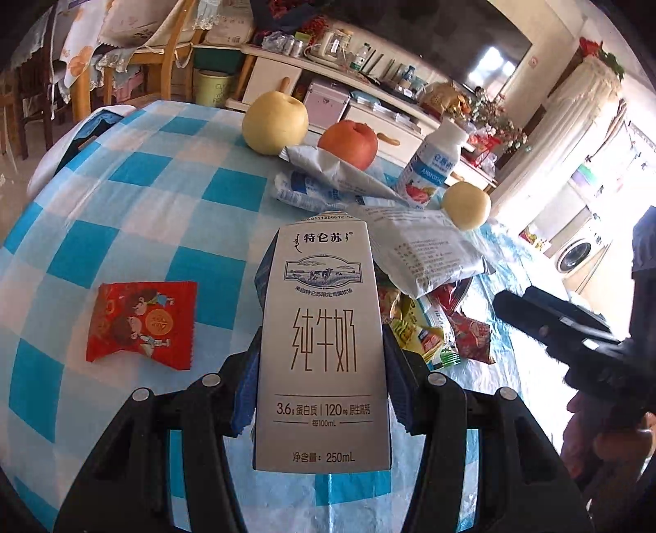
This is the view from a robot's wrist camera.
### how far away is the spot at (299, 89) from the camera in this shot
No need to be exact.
around 1.11 metres

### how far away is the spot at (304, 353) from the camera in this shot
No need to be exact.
around 0.10 metres

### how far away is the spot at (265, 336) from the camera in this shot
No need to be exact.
around 0.10 metres

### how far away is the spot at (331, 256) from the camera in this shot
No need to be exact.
around 0.13 metres

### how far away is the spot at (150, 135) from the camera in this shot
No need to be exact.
around 0.23 metres

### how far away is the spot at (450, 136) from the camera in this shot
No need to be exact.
around 0.25 metres

